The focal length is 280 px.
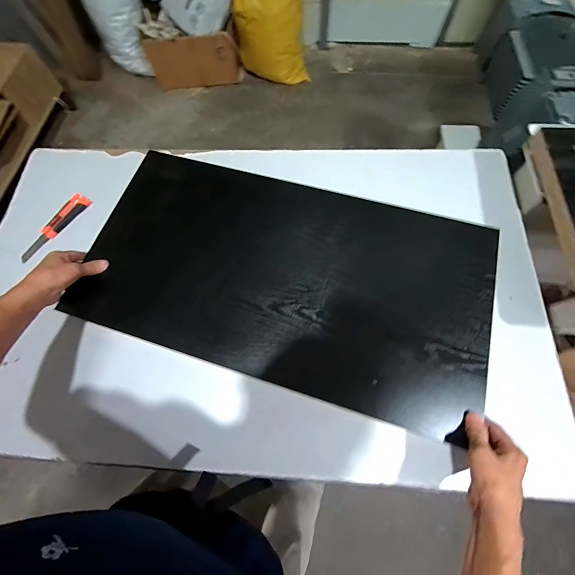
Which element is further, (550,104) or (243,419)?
(550,104)

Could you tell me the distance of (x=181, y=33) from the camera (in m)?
1.845

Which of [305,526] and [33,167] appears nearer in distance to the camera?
[305,526]

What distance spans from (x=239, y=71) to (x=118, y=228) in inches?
87.04

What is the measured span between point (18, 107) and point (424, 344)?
2416mm

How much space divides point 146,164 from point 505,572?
885 millimetres

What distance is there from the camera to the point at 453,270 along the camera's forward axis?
1.675ft

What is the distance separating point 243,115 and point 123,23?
2.862 ft

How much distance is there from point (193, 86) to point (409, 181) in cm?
213.9

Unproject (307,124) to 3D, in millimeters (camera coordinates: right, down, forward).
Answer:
(145, -1209, 2096)

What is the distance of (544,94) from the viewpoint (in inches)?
27.01

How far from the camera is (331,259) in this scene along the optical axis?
536 mm

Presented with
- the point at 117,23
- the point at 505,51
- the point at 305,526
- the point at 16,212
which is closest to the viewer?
the point at 305,526

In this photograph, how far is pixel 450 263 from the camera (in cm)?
51.5

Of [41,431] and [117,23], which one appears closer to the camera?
[41,431]

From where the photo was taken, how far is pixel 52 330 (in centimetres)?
60.4

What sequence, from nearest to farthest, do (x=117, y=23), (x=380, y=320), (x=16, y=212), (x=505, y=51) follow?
(x=380, y=320) → (x=16, y=212) → (x=505, y=51) → (x=117, y=23)

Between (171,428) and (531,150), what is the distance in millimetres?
885

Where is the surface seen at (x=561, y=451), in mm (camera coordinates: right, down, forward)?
(459, 275, 472)

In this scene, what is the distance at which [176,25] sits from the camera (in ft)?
6.020

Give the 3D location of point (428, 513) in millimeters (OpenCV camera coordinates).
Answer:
(632, 1012, 1264)

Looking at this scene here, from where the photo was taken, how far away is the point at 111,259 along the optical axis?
1.881ft

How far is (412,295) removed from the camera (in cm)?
50.8
